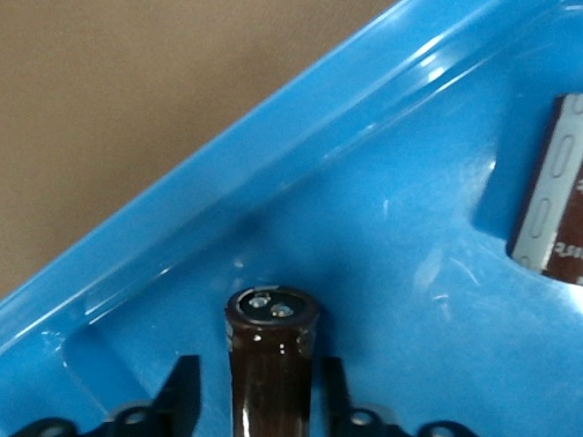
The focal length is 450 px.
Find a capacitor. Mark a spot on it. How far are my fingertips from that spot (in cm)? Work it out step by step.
Where the fingertips would meet: at (258, 397), depth: about 16.4 cm
Capacitor: at (272, 320), depth: about 13.3 cm
Forward = object depth - fingertip depth = 13.3 - 16.4 = -3.1 cm
Right of the fingertips: about 0.6 cm
Down from the fingertips: about -3.5 cm
Straight-line distance = sqrt(forward^2 + right^2 + down^2) = sqrt((-3.1)^2 + 0.6^2 + (-3.5)^2) = 4.7 cm
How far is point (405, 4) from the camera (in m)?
0.099
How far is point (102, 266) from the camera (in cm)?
12.9
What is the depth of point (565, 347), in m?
0.147
